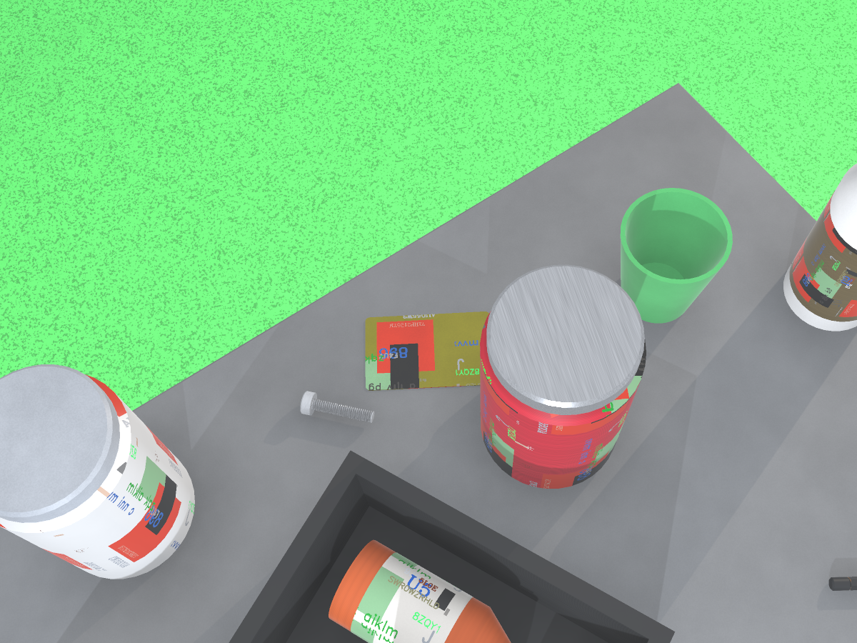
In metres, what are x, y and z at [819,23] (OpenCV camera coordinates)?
(0.741, -0.565, 1.851)

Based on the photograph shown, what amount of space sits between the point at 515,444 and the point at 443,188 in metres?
1.22

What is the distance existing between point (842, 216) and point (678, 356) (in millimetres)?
142

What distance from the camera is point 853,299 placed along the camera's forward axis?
2.008ft

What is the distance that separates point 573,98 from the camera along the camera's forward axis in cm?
180.5

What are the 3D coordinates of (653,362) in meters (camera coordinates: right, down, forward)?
(0.150, 0.027, 0.651)

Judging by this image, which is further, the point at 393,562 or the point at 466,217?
the point at 466,217

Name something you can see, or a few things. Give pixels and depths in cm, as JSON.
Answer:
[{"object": "bolt", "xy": [333, 408], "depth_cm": 63.7}, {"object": "cup", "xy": [671, 251], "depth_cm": 66.4}]

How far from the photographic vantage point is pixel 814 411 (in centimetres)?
63.1

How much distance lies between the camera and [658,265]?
677mm

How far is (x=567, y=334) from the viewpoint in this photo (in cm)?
50.4

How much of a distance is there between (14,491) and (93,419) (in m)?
0.05

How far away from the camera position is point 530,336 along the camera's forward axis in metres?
0.50

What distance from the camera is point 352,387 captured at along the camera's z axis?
0.65 m

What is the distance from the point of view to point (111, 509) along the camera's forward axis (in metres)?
0.51

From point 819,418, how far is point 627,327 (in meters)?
0.20

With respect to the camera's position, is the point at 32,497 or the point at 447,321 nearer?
the point at 32,497

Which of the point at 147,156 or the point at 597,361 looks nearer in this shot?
the point at 597,361
